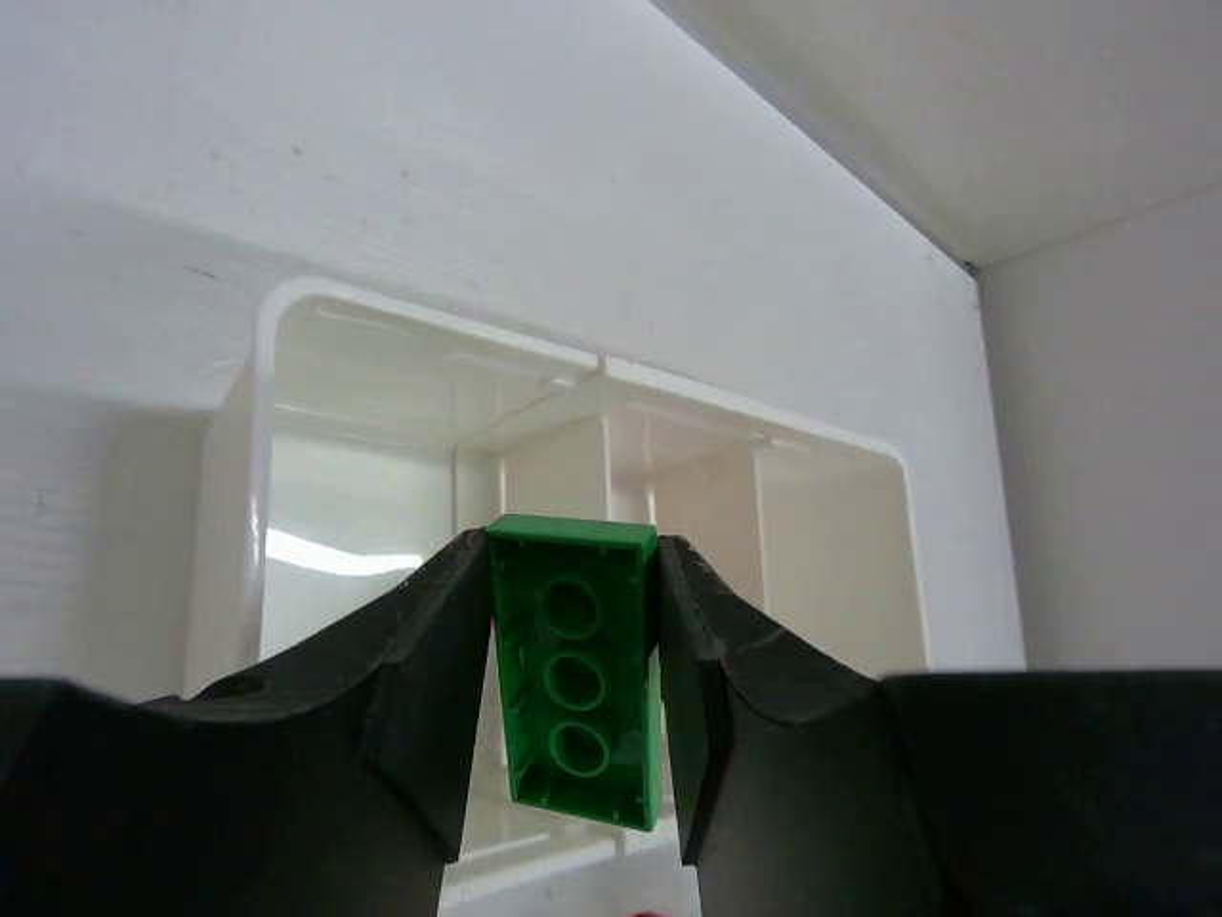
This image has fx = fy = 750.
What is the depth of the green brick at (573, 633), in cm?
15.2
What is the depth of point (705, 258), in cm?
44.0
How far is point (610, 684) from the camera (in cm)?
14.3
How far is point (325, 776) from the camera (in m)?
0.06
